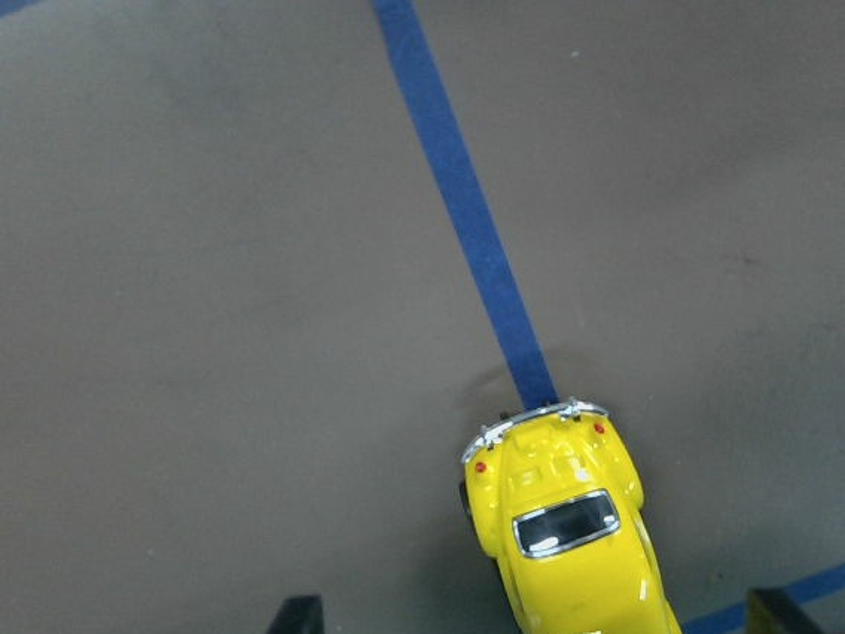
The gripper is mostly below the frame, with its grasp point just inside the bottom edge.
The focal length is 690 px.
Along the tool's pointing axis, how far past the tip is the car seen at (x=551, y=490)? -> Around 17 mm.
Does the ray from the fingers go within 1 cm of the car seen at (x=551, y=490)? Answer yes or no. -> No.
